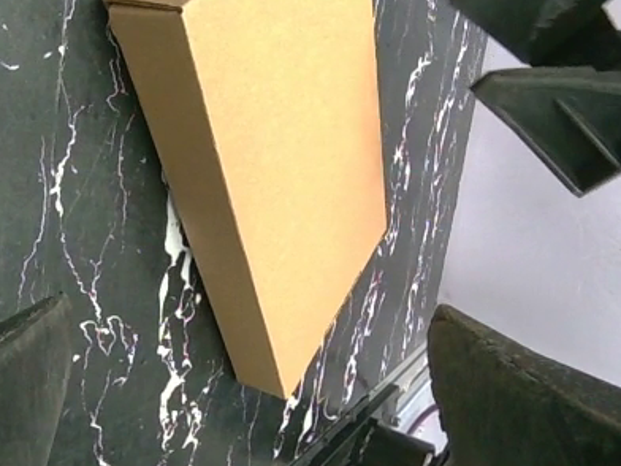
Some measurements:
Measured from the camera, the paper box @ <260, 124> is 22.2 cm away.
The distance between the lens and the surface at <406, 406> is 70.5 cm.
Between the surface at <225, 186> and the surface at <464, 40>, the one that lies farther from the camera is the surface at <464, 40>.
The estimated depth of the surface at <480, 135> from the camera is 74.9 cm.
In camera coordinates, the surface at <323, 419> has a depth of 46.6 cm.
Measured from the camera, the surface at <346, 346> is 47.3 cm away.
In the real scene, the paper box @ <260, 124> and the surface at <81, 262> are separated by 7.9 cm, point to point.
